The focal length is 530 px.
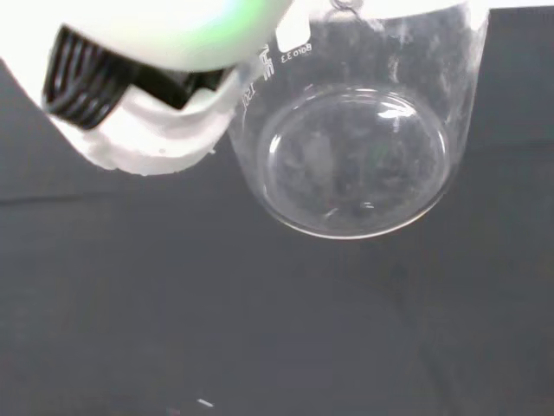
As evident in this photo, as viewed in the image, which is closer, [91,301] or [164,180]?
[91,301]

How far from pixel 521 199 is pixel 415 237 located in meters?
0.107

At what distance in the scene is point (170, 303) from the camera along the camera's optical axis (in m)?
0.349

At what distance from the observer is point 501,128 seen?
0.523 m

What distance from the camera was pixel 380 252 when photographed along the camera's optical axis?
1.275ft

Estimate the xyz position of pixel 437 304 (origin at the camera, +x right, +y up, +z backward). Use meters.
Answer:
(0.104, -0.063, -0.351)

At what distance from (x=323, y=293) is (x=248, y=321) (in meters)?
0.055

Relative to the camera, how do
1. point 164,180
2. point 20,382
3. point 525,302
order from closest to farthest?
point 20,382 < point 525,302 < point 164,180

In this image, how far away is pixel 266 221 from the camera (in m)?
0.416

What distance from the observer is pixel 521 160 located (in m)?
0.482

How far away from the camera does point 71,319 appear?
0.339 metres

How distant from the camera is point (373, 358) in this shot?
1.043 feet

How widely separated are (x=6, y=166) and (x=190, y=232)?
0.628 feet

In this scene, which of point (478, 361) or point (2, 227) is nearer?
point (478, 361)

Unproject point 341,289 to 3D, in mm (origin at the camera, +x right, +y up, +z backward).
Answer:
(42, -55, -359)

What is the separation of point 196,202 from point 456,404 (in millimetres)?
242

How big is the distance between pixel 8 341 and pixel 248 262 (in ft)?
0.522

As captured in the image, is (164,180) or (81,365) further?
(164,180)

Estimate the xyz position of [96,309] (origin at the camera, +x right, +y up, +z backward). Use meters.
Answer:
(-0.119, -0.066, -0.346)

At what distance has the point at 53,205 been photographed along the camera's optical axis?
1.402ft

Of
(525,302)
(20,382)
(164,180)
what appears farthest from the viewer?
(164,180)

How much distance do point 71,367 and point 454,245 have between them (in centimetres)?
27.3

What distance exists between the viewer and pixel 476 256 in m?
0.386
